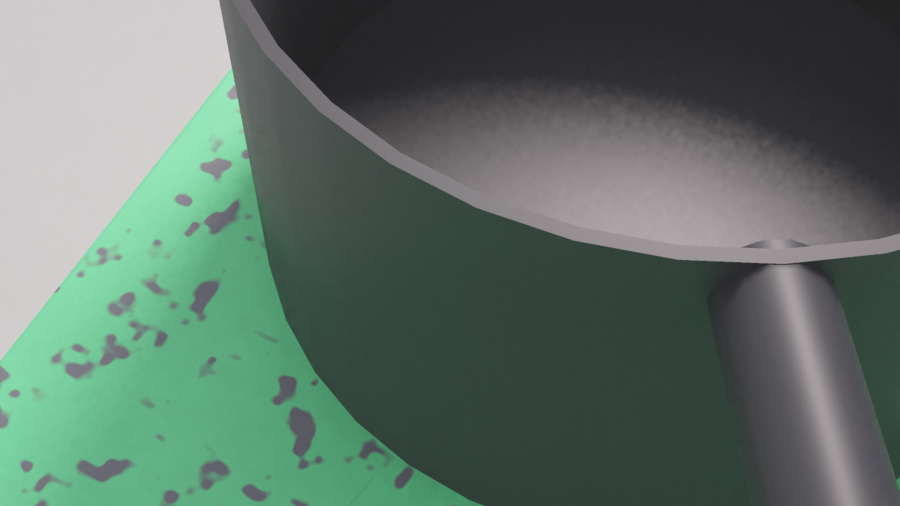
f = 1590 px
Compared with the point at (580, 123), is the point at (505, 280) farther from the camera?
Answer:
no
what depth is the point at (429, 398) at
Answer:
approx. 336 millimeters
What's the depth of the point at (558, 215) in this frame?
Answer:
approx. 406 millimeters
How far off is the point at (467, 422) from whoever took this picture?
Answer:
approx. 333 millimeters
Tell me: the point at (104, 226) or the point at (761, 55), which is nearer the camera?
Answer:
the point at (761, 55)
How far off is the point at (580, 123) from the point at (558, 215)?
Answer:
approx. 31 millimeters
